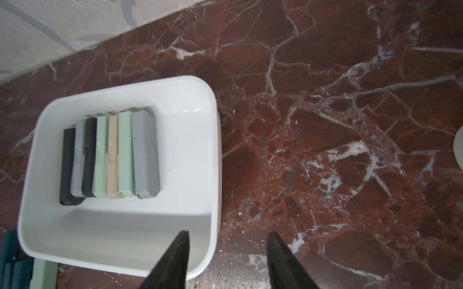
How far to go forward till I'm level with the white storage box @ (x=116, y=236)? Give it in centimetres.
13
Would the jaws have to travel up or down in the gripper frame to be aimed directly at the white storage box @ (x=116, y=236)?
down
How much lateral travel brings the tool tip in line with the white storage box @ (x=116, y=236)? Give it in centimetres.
20 left
